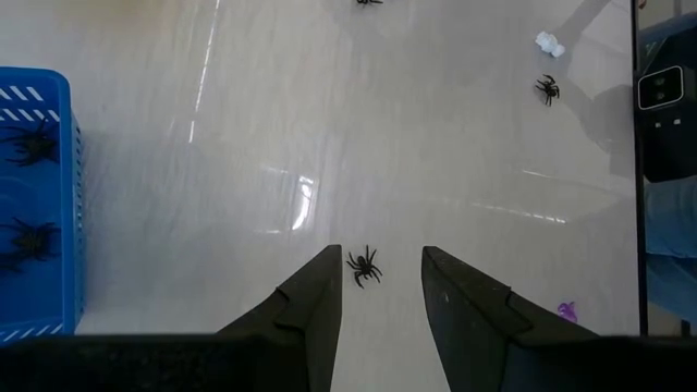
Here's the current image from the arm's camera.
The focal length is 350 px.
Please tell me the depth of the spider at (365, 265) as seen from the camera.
11.6 in
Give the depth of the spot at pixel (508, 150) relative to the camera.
14.2 in
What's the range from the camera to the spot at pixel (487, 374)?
2.6 in
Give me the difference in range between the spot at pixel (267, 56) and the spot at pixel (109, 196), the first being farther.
1.8 in
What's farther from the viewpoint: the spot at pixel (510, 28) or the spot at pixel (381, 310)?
the spot at pixel (510, 28)
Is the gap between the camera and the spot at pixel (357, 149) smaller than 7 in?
no
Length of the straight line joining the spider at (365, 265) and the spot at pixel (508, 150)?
7.6 in
